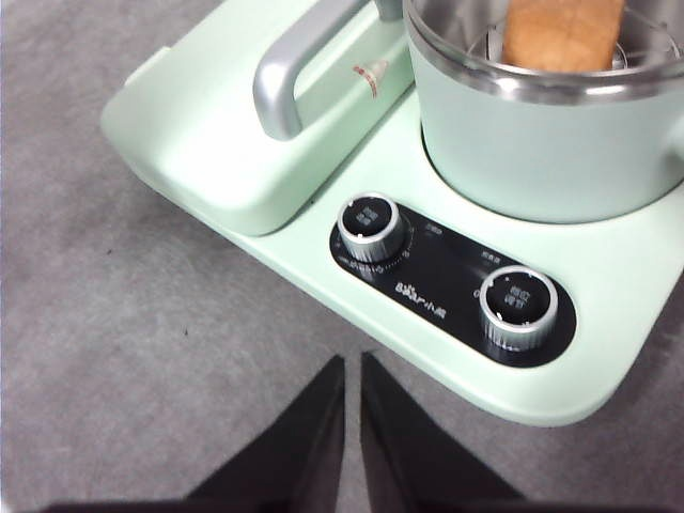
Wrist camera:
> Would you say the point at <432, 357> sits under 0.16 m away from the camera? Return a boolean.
false
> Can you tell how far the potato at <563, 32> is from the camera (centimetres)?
The depth is 21.9 cm.
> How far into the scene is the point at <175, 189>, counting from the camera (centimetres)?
Around 30.3 cm.
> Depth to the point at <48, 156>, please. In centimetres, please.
Roughly 47.2 cm.
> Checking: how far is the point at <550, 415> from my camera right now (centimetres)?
Estimated at 20.5 cm.
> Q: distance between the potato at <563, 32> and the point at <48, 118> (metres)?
Around 0.507 m.
